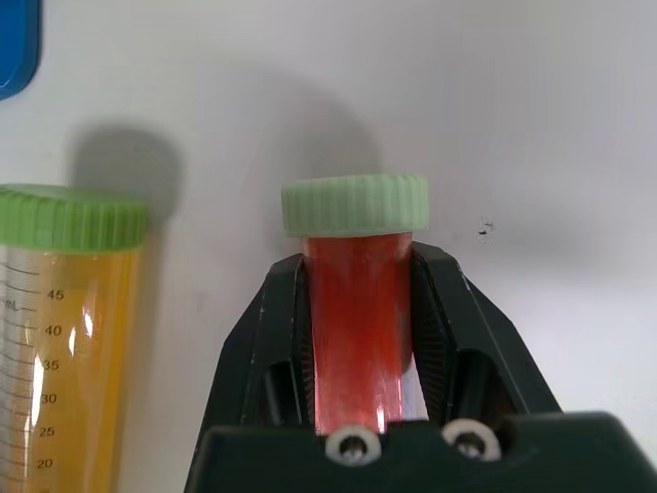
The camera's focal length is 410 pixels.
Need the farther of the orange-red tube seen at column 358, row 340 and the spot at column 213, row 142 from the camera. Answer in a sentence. Of the orange-red tube seen at column 358, row 340 and the spot at column 213, row 142, the more distant from the viewpoint is the spot at column 213, row 142.
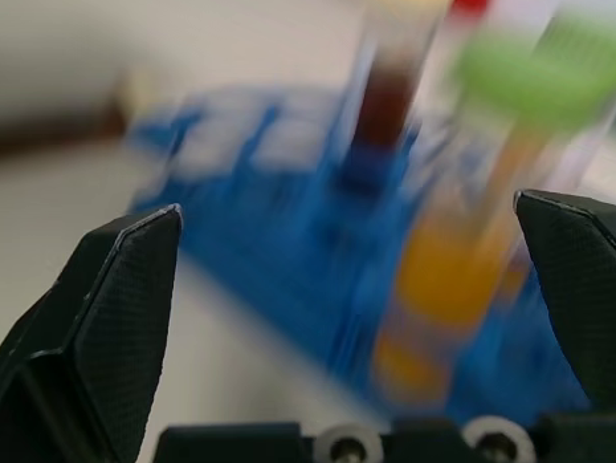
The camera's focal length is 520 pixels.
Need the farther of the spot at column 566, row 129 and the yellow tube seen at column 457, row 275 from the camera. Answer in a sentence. Of the spot at column 566, row 129 and the yellow tube seen at column 457, row 275, the more distant from the viewpoint is the yellow tube seen at column 457, row 275.
